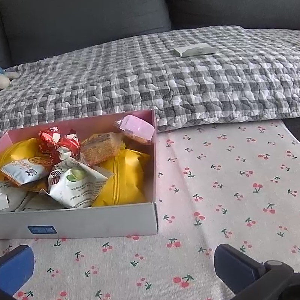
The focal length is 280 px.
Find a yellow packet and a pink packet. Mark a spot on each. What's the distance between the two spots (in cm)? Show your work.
Yellow packet: at (126, 174), depth: about 30.0 cm
Pink packet: at (136, 125), depth: about 32.8 cm
Offset in the image plane: about 6.0 cm
Depth offset = 32.8 - 30.0 = 2.8 cm
Total distance = sqrt(offset in the image plane^2 + depth offset^2) = sqrt(6.0^2 + 2.8^2) = 6.6 cm
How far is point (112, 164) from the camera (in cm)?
31.1
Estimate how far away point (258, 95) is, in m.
0.401
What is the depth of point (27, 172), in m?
0.311
